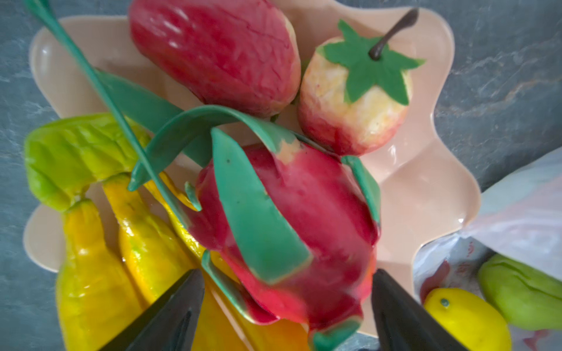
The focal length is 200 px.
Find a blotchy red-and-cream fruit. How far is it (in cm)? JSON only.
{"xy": [223, 45], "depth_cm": 7.4}
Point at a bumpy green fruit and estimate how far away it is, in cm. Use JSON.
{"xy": [512, 297], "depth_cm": 18.4}
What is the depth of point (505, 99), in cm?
17.9
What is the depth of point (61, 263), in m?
0.108
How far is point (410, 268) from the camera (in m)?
0.146
